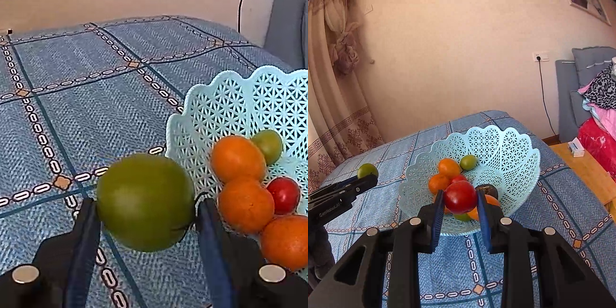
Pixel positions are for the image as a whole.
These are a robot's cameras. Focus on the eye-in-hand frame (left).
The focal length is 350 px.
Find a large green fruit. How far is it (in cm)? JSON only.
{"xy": [145, 202], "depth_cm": 10.9}
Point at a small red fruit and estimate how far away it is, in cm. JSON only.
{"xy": [283, 196], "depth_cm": 22.2}
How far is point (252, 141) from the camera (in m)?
0.249
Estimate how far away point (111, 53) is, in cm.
41.1
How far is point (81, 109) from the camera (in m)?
0.319
